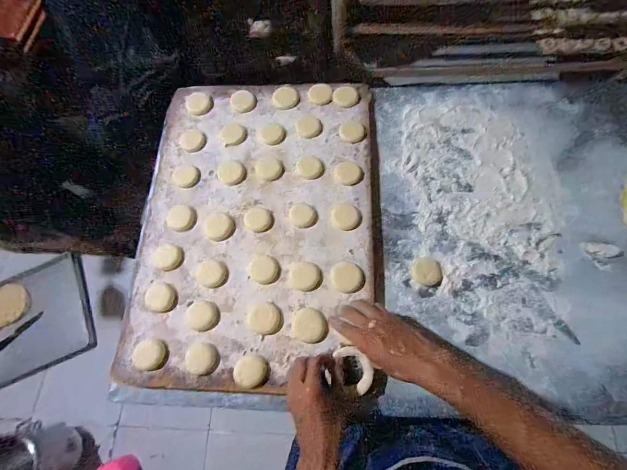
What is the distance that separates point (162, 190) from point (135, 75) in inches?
10.90

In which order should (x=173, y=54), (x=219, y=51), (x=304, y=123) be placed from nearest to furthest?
(x=304, y=123) → (x=173, y=54) → (x=219, y=51)

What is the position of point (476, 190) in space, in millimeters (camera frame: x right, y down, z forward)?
(307, -84, 574)

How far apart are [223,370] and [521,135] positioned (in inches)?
28.09

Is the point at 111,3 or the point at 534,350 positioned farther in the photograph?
the point at 111,3

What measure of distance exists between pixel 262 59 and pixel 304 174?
68.4cm

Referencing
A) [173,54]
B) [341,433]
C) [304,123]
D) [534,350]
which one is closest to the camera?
[341,433]

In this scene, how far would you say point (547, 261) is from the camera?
0.52m

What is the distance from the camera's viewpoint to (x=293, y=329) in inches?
19.30

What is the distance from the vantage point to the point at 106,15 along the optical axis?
22.94 inches

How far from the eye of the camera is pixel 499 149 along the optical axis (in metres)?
0.60

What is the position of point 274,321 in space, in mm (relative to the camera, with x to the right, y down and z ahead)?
(-64, 142, 498)

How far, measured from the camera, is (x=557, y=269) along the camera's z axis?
0.51 metres

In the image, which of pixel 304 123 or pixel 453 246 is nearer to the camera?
pixel 453 246

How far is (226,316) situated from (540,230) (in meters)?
0.57

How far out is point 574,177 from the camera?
0.58m

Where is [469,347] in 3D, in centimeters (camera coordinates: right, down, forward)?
(24.9, 18.0, 48.5)

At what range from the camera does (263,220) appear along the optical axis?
558 millimetres

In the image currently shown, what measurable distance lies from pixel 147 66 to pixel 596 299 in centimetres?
96.9

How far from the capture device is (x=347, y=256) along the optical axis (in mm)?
527

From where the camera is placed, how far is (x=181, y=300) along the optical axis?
1.692ft

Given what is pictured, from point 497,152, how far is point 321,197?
1.176 ft

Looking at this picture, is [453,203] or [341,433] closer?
[341,433]
